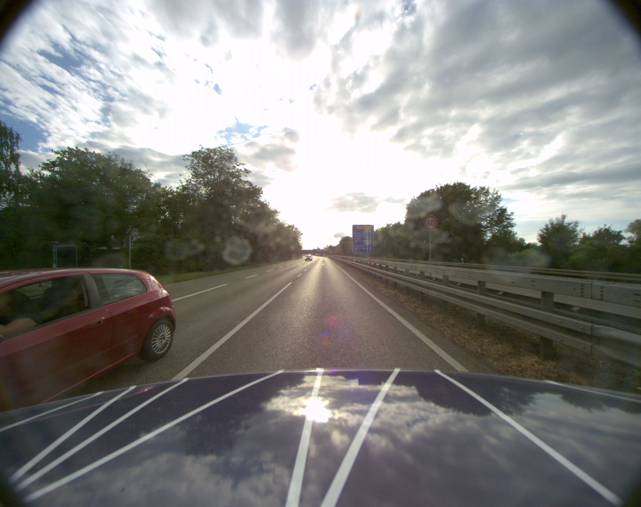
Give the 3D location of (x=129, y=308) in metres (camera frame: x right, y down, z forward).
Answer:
(-2.68, 0.73, 3.13)

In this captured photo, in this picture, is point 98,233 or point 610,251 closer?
point 610,251

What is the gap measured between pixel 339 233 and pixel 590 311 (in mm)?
23611

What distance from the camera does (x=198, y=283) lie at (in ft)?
47.1

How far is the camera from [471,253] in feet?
97.8

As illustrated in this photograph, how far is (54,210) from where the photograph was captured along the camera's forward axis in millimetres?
23601

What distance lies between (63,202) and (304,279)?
28290 millimetres

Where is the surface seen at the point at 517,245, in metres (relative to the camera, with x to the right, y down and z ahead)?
(51.71, -2.62, 59.40)

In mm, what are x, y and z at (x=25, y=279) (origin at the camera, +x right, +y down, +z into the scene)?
(-24011, 1898, 18252)

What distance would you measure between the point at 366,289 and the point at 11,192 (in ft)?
100

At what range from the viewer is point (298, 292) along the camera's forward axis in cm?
999

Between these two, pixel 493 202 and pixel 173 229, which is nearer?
pixel 493 202

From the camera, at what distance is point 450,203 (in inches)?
1155

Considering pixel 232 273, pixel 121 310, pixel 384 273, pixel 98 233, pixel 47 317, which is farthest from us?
pixel 98 233

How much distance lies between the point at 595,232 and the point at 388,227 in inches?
1686

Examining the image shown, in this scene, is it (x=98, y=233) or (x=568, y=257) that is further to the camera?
(x=568, y=257)

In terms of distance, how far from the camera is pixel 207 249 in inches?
972

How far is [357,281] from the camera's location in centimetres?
1340

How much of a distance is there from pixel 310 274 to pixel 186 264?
1318 cm

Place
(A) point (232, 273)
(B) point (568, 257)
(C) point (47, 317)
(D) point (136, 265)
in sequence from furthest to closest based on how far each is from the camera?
1. (B) point (568, 257)
2. (A) point (232, 273)
3. (D) point (136, 265)
4. (C) point (47, 317)

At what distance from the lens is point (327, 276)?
16.3 meters

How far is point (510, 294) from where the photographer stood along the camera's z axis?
11.3 ft

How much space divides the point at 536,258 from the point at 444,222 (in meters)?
30.1
